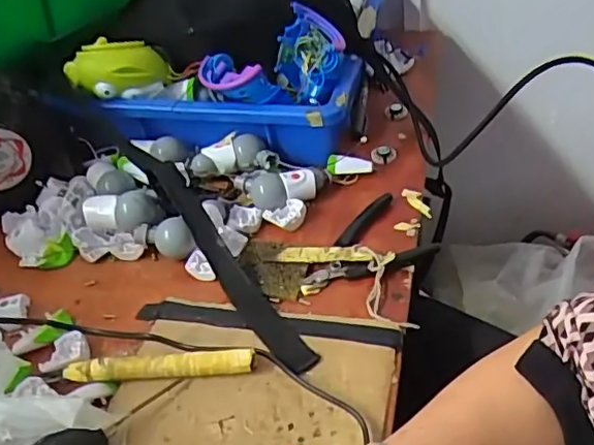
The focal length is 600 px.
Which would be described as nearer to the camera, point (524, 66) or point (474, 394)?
point (474, 394)

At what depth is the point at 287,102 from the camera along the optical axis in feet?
1.88

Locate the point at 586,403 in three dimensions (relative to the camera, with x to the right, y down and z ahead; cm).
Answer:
(16.5, 10.3, 32.0)

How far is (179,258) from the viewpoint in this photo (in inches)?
20.90

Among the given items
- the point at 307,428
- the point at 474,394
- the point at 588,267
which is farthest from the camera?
the point at 588,267

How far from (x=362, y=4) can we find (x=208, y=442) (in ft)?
1.77

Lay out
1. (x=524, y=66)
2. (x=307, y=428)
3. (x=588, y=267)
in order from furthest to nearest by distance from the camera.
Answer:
(x=524, y=66), (x=588, y=267), (x=307, y=428)

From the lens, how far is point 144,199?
0.54m

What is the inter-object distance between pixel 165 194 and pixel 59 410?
25.7 centimetres

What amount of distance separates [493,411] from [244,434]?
169 millimetres

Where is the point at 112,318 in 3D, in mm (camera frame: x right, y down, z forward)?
(-147, 78, 498)

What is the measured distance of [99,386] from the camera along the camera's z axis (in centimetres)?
43.2

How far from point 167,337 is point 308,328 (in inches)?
4.19

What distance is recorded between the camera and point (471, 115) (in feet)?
2.93

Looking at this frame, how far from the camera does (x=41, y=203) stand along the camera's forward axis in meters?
0.58

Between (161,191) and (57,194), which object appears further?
(57,194)

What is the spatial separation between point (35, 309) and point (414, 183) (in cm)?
36.9

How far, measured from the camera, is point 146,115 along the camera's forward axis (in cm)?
59.9

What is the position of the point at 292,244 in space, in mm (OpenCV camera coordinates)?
(-3, 20, 531)

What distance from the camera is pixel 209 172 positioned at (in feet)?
1.94

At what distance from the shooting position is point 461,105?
873 mm

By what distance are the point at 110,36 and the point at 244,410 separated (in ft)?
1.32

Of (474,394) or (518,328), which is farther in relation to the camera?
(518,328)
